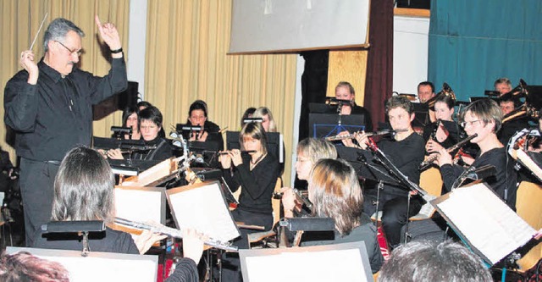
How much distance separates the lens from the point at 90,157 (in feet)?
8.09

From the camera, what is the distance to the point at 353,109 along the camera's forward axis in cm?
668

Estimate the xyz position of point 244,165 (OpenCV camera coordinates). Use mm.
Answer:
(-234, 215, 5094)

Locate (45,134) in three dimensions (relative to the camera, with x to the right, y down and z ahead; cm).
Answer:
(-140, -4, 362)

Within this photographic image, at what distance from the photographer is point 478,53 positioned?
815 cm

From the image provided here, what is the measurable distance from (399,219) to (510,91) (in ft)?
9.24

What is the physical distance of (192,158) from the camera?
399cm

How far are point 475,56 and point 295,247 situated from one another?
6.71m

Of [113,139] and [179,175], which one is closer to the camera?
[179,175]

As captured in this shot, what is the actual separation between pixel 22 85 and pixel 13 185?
3.20 metres

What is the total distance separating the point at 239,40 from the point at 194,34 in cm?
64

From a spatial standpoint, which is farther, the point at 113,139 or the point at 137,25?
the point at 137,25

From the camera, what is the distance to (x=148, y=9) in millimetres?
7715

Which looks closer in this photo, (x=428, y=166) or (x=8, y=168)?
(x=428, y=166)

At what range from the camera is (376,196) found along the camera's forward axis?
530cm

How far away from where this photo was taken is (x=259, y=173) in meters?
4.96

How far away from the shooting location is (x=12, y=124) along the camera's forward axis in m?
3.53

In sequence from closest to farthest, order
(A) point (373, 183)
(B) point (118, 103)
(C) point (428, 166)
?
(C) point (428, 166), (A) point (373, 183), (B) point (118, 103)

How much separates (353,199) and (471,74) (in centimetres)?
594

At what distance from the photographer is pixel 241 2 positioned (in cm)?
770

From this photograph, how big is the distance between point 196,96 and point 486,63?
4.09m

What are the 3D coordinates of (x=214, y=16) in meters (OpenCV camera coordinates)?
(-0.77, -1.70, 7.93)

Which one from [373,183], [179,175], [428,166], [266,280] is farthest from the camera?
[373,183]
